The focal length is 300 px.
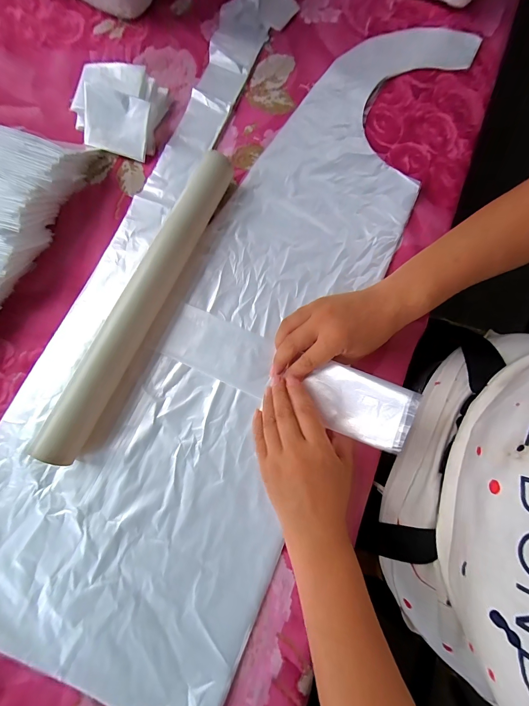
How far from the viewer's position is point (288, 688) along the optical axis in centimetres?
26.2

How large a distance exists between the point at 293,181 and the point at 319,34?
237 mm

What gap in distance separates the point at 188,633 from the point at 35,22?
770mm

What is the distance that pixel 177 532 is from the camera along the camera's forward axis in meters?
0.286

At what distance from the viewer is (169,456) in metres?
0.298

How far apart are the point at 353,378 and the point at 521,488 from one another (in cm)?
13.4

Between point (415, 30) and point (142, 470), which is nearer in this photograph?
point (142, 470)

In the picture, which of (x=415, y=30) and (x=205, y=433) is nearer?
(x=205, y=433)

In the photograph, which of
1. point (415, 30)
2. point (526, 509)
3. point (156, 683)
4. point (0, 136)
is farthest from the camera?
point (415, 30)

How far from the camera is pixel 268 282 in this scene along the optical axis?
341 millimetres

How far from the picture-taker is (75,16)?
417 mm

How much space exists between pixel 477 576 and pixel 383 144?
1.443 feet

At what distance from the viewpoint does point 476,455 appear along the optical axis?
0.217 m

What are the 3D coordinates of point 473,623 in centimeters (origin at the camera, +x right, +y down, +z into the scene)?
(12.7, 16.4, 18.2)

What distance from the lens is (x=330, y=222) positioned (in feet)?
1.157

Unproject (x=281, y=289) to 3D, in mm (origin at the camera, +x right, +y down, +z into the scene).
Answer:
(19, -72, 338)

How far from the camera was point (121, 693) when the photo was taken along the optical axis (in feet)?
0.843

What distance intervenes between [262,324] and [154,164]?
9.58 inches

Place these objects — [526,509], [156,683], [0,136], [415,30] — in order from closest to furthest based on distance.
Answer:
[526,509] < [156,683] < [0,136] < [415,30]

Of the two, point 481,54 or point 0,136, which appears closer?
point 0,136

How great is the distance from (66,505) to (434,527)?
13.35 inches

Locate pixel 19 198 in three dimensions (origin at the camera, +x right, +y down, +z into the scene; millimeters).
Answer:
(-256, -161, 311)

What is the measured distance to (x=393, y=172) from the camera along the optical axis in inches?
13.99
